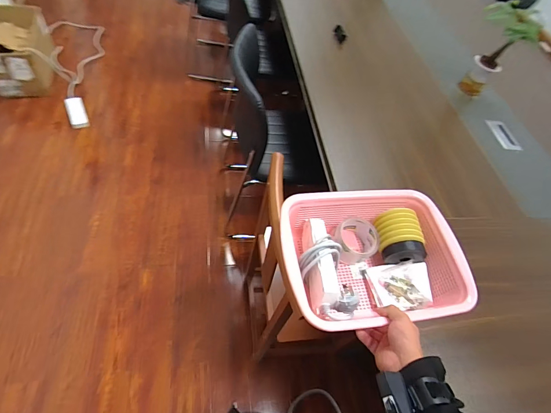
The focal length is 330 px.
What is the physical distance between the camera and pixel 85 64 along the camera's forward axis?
1.977 meters

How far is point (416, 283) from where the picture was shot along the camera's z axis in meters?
0.669

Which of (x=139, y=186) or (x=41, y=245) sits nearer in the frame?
(x=41, y=245)

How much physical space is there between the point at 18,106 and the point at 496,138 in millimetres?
2177

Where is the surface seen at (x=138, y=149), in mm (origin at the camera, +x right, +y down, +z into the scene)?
(-706, -294, 1691)

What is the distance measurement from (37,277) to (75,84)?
1119 mm

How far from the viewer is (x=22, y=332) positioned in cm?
114.3

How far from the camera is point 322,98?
115.0 cm

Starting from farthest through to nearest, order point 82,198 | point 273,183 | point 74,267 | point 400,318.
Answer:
point 82,198 → point 74,267 → point 273,183 → point 400,318

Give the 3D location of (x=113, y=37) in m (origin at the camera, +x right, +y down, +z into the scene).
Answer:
(-1.063, -1.112, 2.173)

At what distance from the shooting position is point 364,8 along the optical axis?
1.793 m

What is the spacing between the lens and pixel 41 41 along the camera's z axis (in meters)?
1.811

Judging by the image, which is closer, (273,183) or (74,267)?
(273,183)

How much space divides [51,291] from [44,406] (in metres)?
0.388

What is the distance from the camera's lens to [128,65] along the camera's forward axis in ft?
6.639

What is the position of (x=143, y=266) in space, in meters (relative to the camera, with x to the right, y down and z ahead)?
(-0.545, 0.247, 1.357)

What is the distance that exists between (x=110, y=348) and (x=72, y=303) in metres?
0.232

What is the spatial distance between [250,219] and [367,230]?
859 millimetres

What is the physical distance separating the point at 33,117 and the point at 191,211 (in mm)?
947

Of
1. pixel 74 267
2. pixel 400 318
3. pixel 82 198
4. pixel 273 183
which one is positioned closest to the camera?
pixel 400 318

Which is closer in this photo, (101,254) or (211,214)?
(101,254)

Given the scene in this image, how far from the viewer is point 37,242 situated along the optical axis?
1324mm

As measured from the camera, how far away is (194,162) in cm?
172.5
